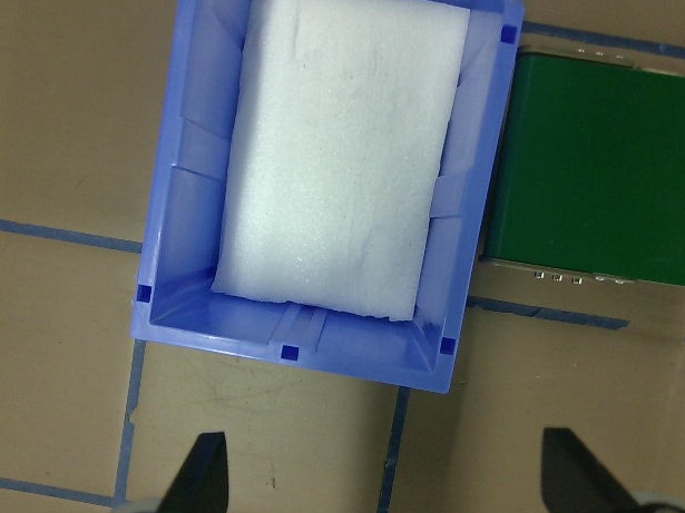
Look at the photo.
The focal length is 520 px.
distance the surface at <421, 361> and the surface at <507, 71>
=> 18.6cm
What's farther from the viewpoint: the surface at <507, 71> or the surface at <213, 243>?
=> the surface at <213, 243>
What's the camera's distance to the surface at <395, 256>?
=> 41.9cm
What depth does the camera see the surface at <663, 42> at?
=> 43.6cm
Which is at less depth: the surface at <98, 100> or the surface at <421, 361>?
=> the surface at <421, 361>
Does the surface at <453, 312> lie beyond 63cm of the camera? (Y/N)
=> N
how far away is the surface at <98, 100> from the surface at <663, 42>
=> 48.3cm
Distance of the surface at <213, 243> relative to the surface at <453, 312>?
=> 20.4cm
